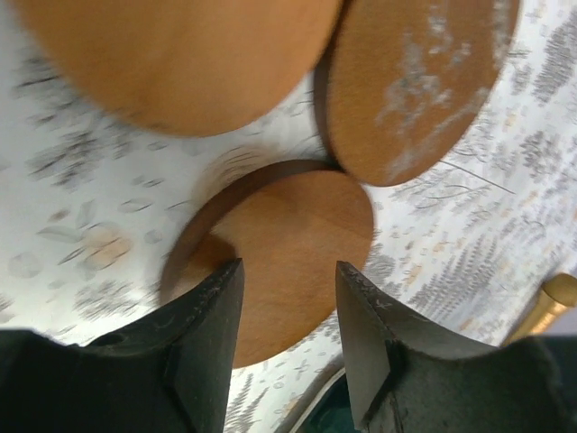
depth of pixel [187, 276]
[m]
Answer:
0.140 meters
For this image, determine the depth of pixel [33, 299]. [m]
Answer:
0.123 meters
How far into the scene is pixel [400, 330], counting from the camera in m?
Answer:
0.080 meters
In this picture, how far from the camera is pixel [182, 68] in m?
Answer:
0.105 meters
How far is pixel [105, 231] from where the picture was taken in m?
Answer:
0.125 meters
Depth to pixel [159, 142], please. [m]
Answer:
0.120 meters
